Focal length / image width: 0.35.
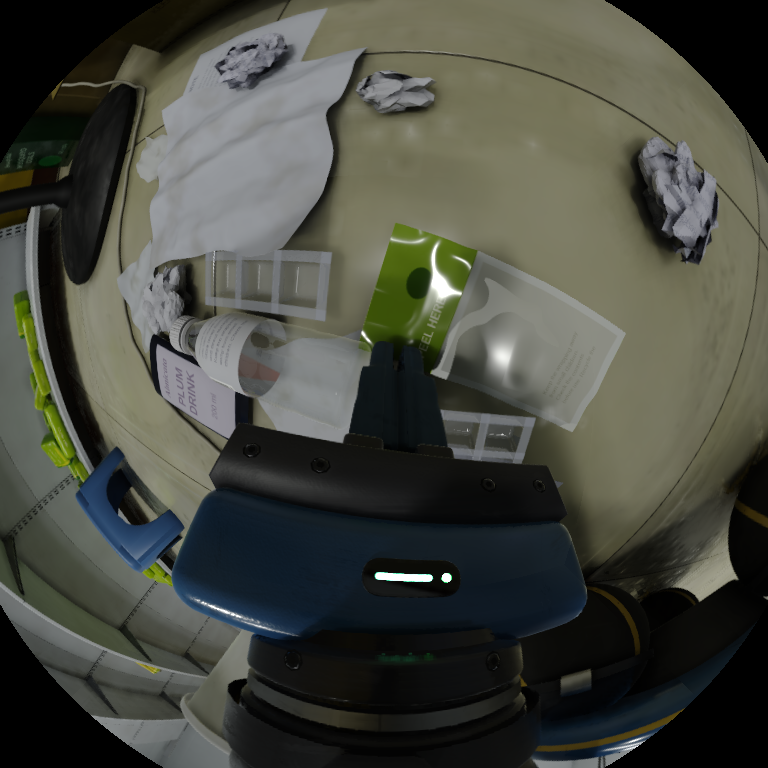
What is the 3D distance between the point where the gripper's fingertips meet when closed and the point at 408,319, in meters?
0.031

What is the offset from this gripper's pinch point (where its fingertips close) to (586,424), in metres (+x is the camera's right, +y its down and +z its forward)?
(0.146, 0.041, 0.005)

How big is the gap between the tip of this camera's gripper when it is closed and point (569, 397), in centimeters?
12.6

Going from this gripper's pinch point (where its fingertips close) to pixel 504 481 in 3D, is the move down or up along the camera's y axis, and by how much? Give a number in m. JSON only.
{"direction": "down", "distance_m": 0.038}

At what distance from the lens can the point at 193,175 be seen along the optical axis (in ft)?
0.429

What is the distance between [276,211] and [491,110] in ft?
0.500

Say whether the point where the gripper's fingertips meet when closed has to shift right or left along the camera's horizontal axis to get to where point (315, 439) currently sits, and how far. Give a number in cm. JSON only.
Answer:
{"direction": "left", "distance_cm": 2.3}

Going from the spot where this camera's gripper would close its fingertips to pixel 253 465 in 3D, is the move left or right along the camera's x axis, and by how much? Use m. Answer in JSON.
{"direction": "left", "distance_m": 0.036}

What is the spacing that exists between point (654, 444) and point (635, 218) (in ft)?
0.614

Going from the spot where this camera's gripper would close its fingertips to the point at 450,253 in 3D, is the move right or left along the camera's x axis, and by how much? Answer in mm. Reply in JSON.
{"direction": "right", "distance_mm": 33}

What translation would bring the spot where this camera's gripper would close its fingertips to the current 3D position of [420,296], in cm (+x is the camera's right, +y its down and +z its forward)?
(1.7, -4.2, 0.1)

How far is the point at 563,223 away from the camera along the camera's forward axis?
0.371ft

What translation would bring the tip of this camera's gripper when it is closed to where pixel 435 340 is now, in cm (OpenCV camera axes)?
(2.6, -1.6, 0.7)

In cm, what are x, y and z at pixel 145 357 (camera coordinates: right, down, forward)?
(-31.3, -3.5, 25.0)

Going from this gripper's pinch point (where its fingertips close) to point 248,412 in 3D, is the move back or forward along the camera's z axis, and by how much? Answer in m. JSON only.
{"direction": "forward", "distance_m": 0.077}

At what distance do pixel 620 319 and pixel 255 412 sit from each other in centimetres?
30.3

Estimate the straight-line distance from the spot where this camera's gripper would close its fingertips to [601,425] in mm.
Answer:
167

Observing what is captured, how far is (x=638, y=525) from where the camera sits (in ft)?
0.595

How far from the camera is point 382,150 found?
120 mm

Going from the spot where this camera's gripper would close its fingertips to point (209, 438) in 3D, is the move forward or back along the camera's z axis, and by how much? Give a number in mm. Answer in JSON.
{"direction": "forward", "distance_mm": 115}
